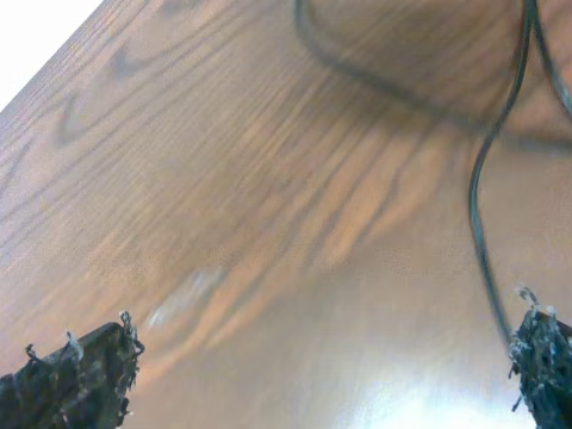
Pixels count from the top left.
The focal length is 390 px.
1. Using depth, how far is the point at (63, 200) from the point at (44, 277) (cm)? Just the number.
7.7
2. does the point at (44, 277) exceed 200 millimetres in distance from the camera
yes
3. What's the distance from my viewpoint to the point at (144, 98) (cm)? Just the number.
35.9
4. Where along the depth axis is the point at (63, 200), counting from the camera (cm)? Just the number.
39.2
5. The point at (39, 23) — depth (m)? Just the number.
0.387
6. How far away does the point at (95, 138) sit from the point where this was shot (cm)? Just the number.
38.1
